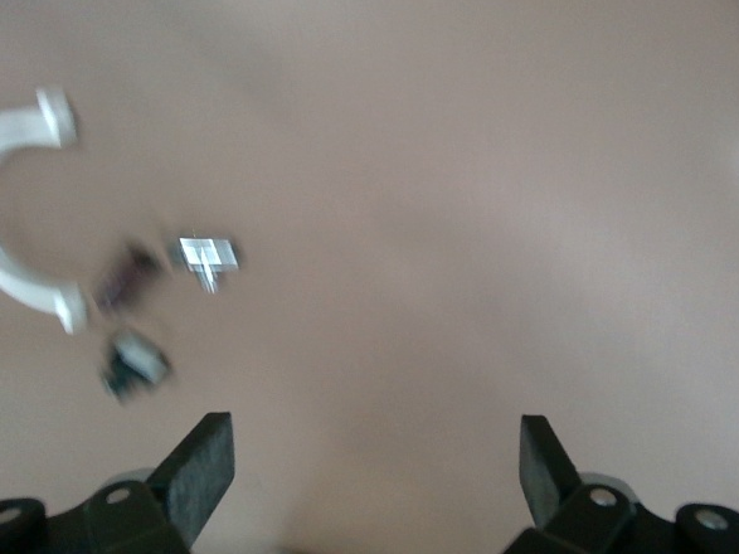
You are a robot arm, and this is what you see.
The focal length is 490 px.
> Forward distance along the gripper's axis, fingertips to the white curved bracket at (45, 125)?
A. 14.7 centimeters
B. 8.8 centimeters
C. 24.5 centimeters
C
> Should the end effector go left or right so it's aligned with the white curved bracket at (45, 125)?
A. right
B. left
B
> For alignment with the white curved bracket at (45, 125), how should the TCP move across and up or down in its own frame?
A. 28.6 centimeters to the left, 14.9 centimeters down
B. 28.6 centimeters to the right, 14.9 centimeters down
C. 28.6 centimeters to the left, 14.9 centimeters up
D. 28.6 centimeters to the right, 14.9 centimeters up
C
